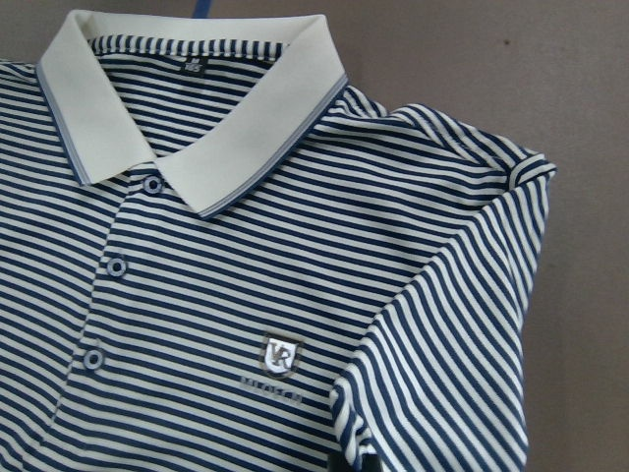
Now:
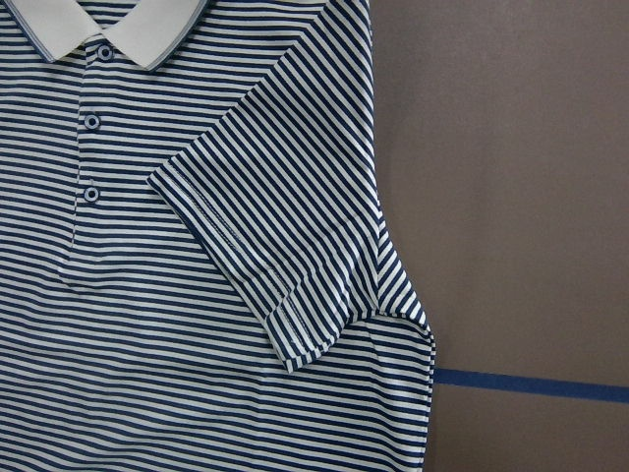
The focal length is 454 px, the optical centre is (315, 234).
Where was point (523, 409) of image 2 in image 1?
out of view
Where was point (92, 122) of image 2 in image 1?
[117, 267]
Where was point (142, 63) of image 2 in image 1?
[196, 205]
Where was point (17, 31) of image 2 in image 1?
[53, 139]
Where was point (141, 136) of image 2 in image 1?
[174, 294]
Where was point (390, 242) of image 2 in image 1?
out of view
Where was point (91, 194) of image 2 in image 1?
[93, 359]
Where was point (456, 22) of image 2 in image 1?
[599, 227]
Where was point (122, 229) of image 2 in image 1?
[121, 416]
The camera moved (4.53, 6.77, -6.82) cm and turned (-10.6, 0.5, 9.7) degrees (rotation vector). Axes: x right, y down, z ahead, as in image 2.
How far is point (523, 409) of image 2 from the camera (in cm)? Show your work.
Match in image 1: out of view, so can't triangulate
Depth by eye ~ 28.3 cm
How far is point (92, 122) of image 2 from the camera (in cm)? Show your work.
Match in image 1: (117, 267)
Lens distortion: small
Without the rotation = (117, 267) rotated by (10.6, -0.5, -9.7) degrees = (114, 217)
Shift in y = 217 - 122 = 95 px
Pixels from centre = 217 - 234 = -17 px
Depth = (focal length * move down - pixels from centre * move ahead) / shift = (454 * 6.77 - (-17) * (-6.82)) / 95 = (3073.58 - 115.94) / 95 = 2957.64 / 95 = 31.1 cm
